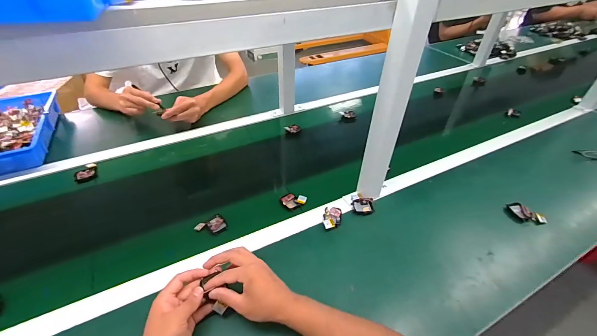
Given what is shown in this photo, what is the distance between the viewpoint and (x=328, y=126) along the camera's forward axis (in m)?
0.937

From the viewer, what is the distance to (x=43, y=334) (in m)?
0.416

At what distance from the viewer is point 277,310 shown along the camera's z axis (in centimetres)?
39.4

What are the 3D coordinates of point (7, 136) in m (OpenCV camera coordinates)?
(-0.759, -0.083, 0.731)

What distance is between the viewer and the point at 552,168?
0.752 meters

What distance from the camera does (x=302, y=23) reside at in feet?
1.189

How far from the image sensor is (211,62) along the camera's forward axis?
1.160 meters

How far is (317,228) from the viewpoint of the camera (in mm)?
580

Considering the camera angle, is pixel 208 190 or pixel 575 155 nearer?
pixel 575 155

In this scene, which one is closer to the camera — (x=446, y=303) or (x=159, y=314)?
(x=159, y=314)

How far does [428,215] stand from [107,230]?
4.054 feet

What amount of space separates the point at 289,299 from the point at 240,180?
96.2 centimetres

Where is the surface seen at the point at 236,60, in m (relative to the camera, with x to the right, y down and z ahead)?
(-0.219, -0.379, 0.984)

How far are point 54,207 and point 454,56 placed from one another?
1.764 metres

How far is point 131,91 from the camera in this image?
2.509ft

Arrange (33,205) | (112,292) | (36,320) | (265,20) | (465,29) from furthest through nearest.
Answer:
(465,29) > (33,205) > (112,292) > (36,320) > (265,20)

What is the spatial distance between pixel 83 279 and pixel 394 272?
1.832 ft

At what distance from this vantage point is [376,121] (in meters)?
0.526

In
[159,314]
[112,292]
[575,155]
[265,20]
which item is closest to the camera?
[265,20]

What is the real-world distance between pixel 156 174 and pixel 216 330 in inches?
40.35

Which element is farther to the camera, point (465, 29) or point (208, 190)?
point (465, 29)

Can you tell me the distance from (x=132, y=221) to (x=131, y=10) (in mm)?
1185

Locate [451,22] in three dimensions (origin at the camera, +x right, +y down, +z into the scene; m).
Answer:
(0.813, -0.777, 1.493)
